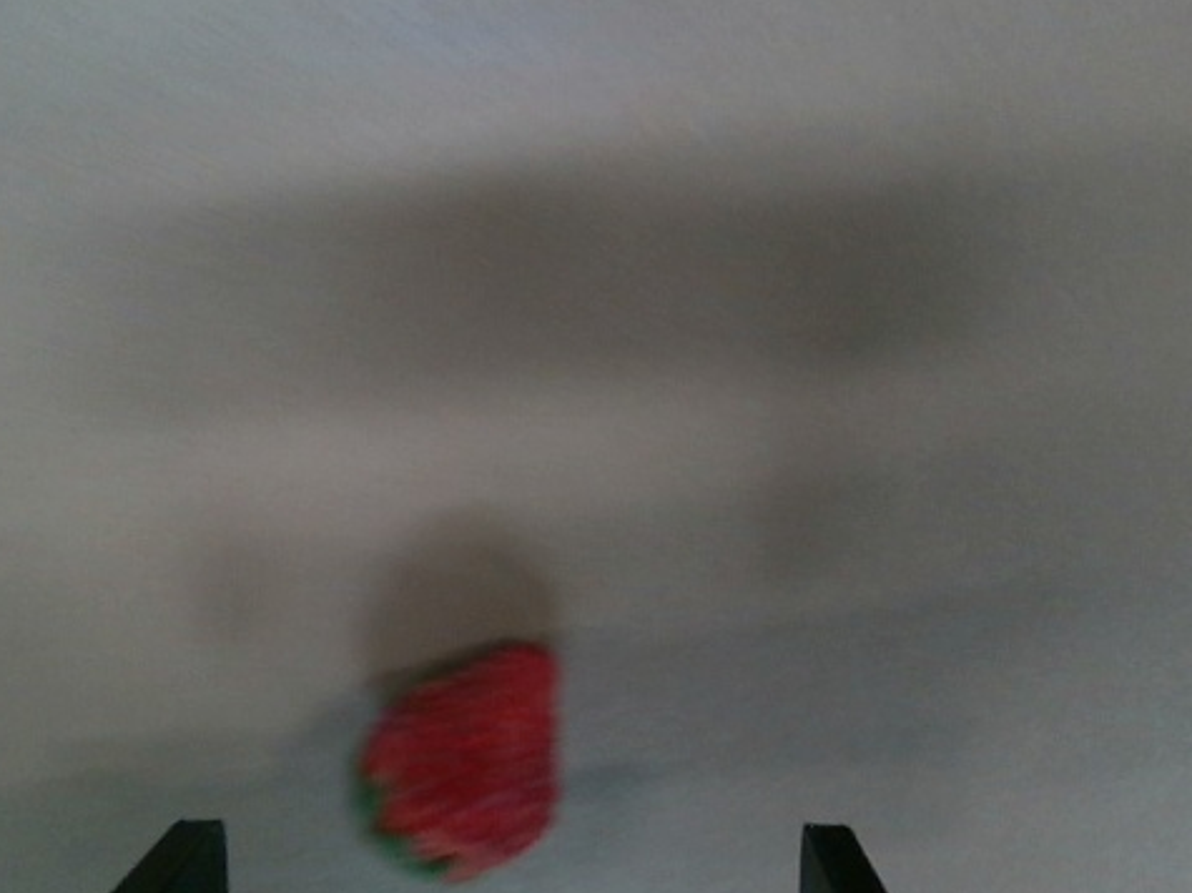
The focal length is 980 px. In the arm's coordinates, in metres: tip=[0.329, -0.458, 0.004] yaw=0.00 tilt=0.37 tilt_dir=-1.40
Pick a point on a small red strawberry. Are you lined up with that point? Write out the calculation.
Small red strawberry: at (460, 773)
Going straight down, the gripper lands at: (516, 845)
Gap right in the image ≈ -0.008 m
Gap up in the image ≈ 0.020 m
Image right, in the arm's axes = (cos(yaw), sin(yaw)) = (cos(0.00), sin(0.00)) = (1.000, 0.000)
Image up, in the arm's axes = (-sin(yaw), cos(yaw)) = (0.000, 1.000)
Move = gap right × image right + gap up × image up = -0.008 × (1.000, 0.000) + 0.020 × (0.000, 1.000) = (-0.008, 0.020) m
New position = tip + move = (0.329, -0.458) + (-0.008, 0.020) = (0.321, -0.438) m
Length of the move = √((-0.008)² + 0.020²) = 0.022 m
Lined up (within 0.02 m)? 0.022 ≥ 0.02, so no
